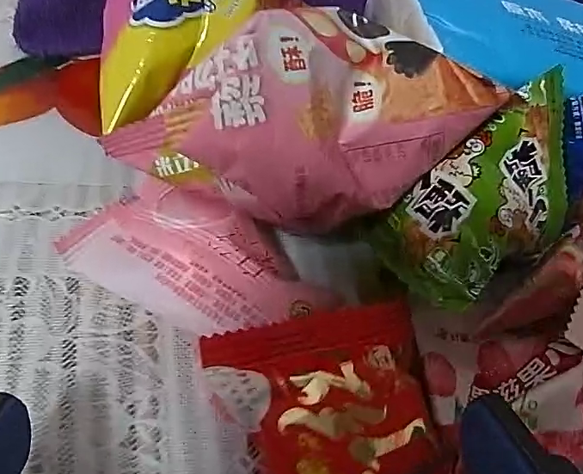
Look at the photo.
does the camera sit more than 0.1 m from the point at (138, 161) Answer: Yes.
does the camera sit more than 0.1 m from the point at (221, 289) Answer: Yes.
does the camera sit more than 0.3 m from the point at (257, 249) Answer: No.
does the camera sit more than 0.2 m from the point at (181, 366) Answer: No.
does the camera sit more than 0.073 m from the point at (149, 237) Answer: Yes.
